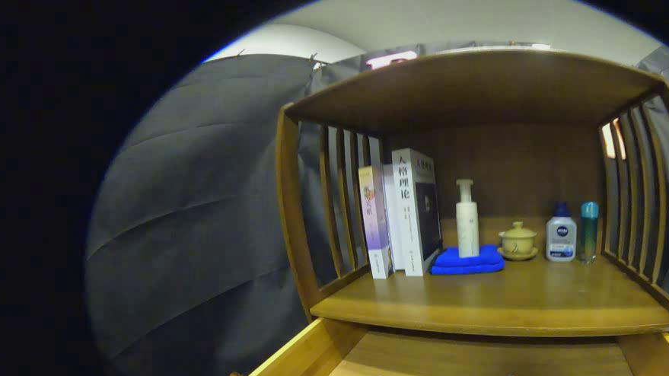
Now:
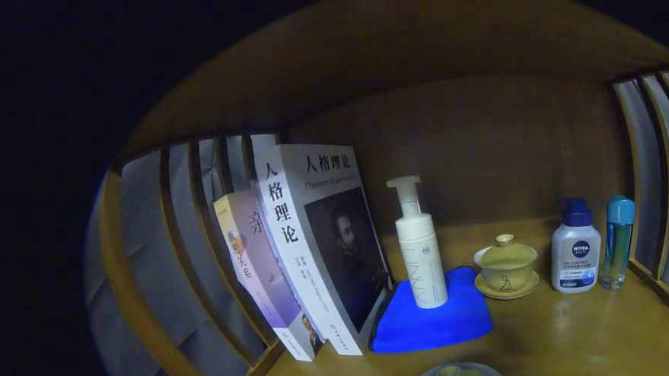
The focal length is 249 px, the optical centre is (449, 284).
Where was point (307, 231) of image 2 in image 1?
[414, 195]
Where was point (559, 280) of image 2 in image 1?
[549, 251]
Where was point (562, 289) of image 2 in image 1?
[551, 258]
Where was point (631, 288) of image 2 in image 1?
[601, 264]
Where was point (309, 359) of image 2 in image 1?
[384, 277]
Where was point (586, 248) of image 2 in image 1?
[566, 231]
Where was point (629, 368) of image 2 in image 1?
[585, 287]
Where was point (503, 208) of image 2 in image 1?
[519, 208]
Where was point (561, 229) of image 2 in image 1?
[552, 219]
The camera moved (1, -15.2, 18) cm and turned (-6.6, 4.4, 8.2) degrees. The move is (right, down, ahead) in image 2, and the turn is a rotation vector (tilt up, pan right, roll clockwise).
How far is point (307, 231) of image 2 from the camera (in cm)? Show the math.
Same point in image 1: (414, 195)
Lens distortion: too large to triangulate
Estimated depth ≈ 19.5 cm
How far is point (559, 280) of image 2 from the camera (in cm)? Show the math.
Same point in image 1: (549, 251)
Lens distortion: too large to triangulate
Estimated depth ≈ 29.1 cm
